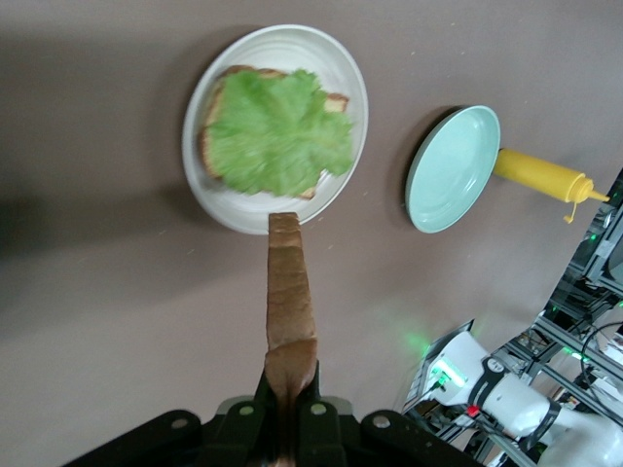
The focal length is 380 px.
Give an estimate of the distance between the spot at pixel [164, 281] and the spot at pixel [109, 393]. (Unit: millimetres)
149 mm

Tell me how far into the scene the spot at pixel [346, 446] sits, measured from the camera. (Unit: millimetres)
106 mm

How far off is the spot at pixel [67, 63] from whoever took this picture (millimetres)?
262 mm

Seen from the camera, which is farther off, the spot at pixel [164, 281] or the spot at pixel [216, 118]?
the spot at pixel [164, 281]

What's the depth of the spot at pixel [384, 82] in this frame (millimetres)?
439 mm

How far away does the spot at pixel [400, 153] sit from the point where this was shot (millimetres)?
516 mm

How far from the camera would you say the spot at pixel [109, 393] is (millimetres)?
416 mm

